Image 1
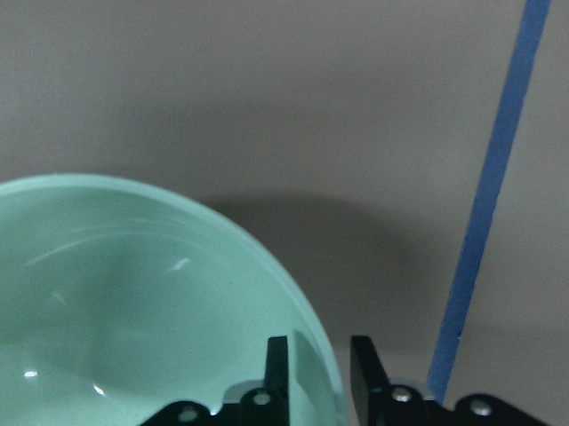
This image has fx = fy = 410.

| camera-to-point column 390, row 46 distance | 16.8 centimeters |
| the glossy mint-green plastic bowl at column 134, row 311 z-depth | 18.3 centimeters |
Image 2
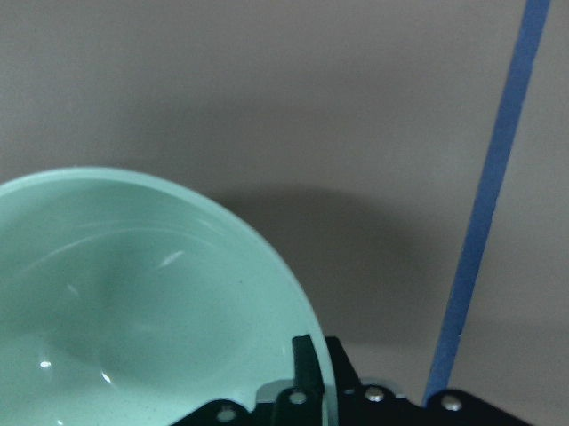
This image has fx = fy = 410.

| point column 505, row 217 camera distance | 18.3 centimeters |
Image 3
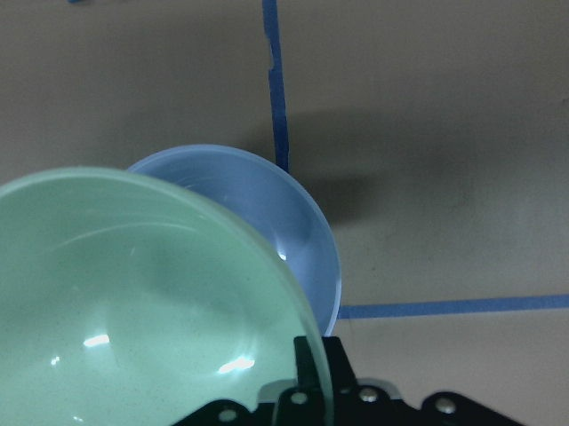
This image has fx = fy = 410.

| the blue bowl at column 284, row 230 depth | 27.4 centimeters |
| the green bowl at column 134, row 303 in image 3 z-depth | 18.3 centimeters |
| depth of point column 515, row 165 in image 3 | 27.2 centimeters |
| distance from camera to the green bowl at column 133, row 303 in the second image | 18.0 centimeters |
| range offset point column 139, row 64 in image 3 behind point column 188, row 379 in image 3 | 9.5 centimeters |
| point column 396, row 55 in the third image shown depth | 26.7 centimeters |
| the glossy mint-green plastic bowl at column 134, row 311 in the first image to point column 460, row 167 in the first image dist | 15.5 centimeters |
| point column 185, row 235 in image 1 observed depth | 17.6 centimeters |
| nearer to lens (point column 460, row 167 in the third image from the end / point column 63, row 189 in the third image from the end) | Point column 63, row 189 in the third image from the end |
